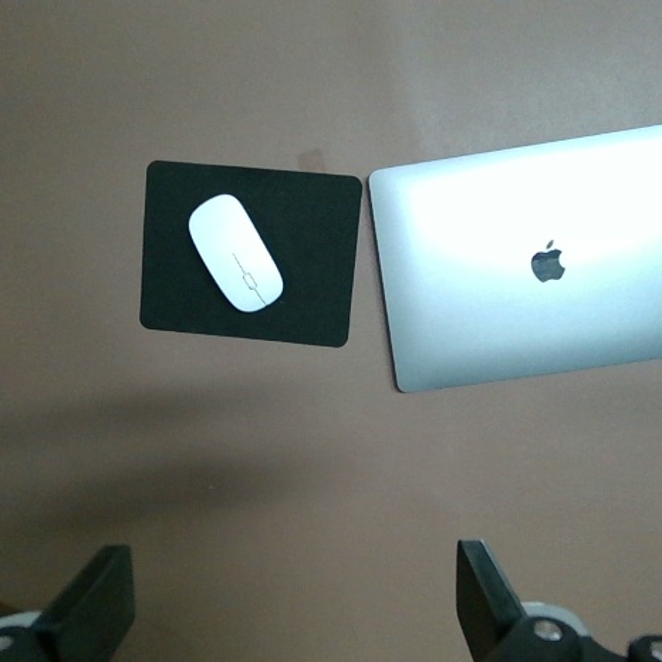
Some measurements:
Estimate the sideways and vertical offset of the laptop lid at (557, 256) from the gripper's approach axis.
21.8 cm to the right, 11.5 cm up
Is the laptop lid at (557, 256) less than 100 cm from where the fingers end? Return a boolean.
true
